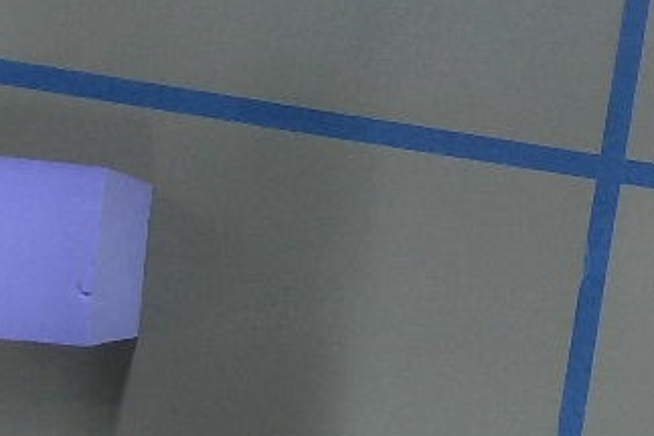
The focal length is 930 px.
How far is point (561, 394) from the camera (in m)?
0.37
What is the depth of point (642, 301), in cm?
37.6
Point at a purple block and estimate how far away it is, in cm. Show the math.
Position in the image: (27, 246)
Edges: (19, 340), (37, 160)
Apparent span = sqrt((37 - 19)^2 + (340 - 160)^2) = 181 px
Real span: about 6.0 cm
Distance from the camera = focal length * real span / apparent span = 930 * 6.0 / 181 = 30.8 cm
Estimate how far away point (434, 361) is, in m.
0.37
